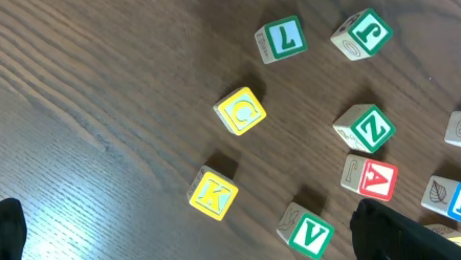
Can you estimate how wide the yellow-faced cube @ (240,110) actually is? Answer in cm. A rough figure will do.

about 3 centimetres

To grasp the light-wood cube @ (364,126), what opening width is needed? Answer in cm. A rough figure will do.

about 4 centimetres

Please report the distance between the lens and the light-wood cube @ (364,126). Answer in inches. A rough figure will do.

about 11 inches

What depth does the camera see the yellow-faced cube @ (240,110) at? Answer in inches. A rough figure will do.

about 11 inches

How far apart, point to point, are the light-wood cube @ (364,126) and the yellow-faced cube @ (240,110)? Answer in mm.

about 105 millimetres

